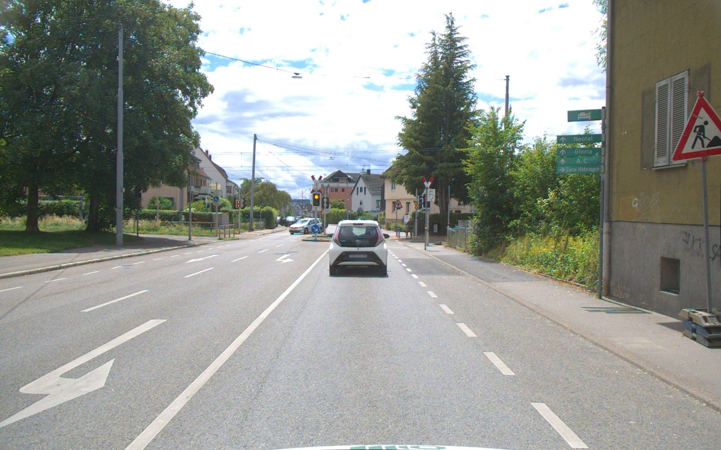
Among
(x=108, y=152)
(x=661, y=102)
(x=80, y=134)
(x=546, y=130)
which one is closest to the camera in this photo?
(x=661, y=102)

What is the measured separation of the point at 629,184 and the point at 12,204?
32.3m

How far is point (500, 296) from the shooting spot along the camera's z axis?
1233cm

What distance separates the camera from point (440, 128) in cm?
5647

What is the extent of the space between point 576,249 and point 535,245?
9.16 feet

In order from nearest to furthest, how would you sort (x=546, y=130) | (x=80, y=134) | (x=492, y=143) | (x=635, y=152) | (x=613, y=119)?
(x=635, y=152) < (x=613, y=119) < (x=546, y=130) < (x=492, y=143) < (x=80, y=134)

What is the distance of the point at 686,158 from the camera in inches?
298

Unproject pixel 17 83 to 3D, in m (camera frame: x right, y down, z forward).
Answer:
(-16.91, -6.36, 29.36)

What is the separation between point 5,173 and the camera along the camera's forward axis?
98.5 ft

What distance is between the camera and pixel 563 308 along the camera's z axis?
10.5 m

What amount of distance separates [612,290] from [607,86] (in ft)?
12.2

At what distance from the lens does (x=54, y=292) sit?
1262cm

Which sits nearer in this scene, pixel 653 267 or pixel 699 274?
pixel 699 274

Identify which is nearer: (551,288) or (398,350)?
(398,350)

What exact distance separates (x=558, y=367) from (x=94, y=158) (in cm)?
2913

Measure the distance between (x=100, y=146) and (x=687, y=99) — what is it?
1195 inches

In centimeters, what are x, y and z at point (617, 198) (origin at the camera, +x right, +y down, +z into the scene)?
(459, -39, 1110)

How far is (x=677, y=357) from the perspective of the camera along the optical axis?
675cm

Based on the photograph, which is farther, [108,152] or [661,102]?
[108,152]

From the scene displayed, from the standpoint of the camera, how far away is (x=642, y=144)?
10413mm

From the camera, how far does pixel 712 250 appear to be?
8331 millimetres

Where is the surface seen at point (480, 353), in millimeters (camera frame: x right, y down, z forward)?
(1328, 1463, 7048)

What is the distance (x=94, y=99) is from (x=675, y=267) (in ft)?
86.5
